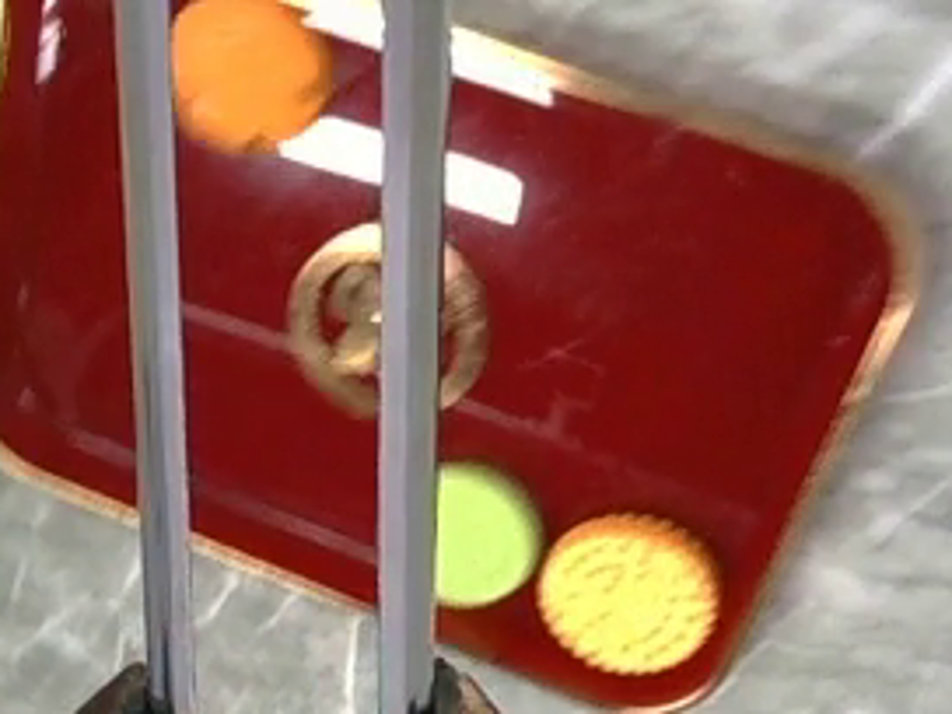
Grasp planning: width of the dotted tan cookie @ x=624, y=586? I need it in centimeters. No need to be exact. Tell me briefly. Edge to edge, the dotted tan cookie @ x=624, y=586 spans 5 centimeters.
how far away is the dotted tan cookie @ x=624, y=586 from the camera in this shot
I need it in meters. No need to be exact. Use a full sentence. The z-distance from the camera to the dotted tan cookie @ x=624, y=586 is 0.38 meters.
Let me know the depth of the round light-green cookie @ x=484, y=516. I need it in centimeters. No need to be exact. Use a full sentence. The z-distance from the camera to the round light-green cookie @ x=484, y=516 is 39 centimeters.
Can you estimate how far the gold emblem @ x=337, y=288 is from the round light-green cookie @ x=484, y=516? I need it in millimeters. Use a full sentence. A straight line from the round light-green cookie @ x=484, y=516 to the gold emblem @ x=337, y=288 would be 75 millimeters long.
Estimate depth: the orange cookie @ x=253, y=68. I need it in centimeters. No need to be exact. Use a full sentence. The camera sees the orange cookie @ x=253, y=68 at a depth of 35 centimeters.
